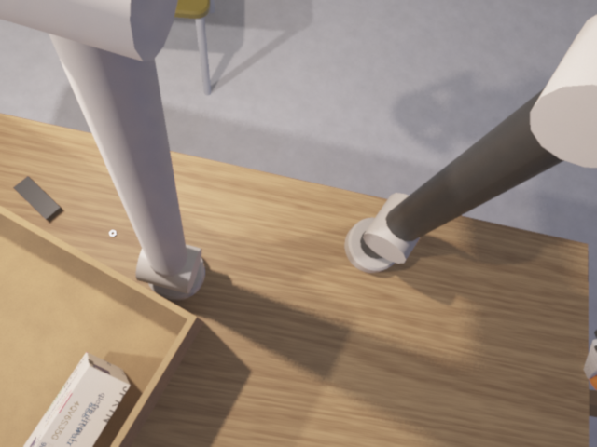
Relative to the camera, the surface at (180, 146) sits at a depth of 1.66 m.
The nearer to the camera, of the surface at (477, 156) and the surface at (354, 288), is the surface at (477, 156).
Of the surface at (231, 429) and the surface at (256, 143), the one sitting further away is the surface at (256, 143).
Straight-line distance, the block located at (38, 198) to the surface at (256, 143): 1.04 m.
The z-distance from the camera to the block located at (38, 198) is 0.74 m.
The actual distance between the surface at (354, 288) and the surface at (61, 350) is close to 0.49 m.
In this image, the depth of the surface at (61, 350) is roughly 0.70 m.
